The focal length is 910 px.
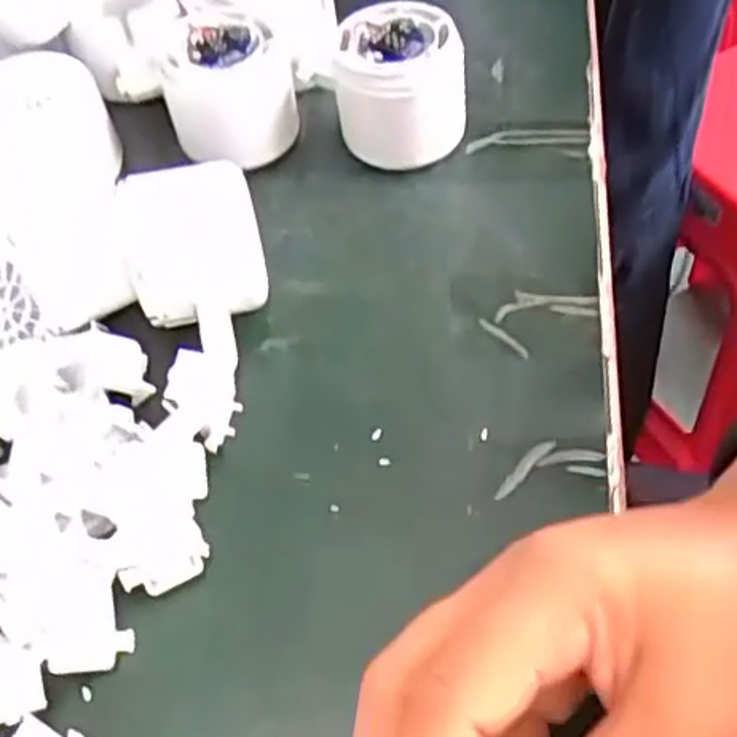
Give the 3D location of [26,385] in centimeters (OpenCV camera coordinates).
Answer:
(-13.2, 0.8, 36.3)

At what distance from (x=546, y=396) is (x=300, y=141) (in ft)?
0.627

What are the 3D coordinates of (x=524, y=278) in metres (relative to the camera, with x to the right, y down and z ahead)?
(0.067, -0.037, 0.390)

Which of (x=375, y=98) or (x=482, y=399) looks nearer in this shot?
(x=482, y=399)

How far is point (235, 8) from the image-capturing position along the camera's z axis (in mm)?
442

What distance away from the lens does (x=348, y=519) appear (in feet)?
1.063

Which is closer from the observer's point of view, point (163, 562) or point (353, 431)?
point (163, 562)

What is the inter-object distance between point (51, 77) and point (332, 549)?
260mm

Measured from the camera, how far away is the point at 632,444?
1.062 m

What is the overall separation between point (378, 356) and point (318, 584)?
0.099 metres

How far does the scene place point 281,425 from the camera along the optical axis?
1.149ft

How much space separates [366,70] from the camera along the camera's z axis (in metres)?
0.403

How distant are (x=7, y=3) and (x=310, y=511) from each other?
0.955 ft

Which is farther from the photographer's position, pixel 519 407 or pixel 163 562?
pixel 519 407

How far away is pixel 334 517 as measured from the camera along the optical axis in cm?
32.5

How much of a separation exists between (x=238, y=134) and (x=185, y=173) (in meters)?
0.069

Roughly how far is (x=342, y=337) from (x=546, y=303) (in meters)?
0.085

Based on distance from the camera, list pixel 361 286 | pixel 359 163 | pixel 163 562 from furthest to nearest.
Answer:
pixel 359 163 → pixel 361 286 → pixel 163 562

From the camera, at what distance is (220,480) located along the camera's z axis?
0.337m

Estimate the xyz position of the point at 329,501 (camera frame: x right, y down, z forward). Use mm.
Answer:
(-13, 49, 328)

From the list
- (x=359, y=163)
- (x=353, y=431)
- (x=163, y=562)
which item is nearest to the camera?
(x=163, y=562)

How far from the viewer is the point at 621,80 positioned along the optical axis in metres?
0.738

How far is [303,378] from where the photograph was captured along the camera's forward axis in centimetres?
36.5
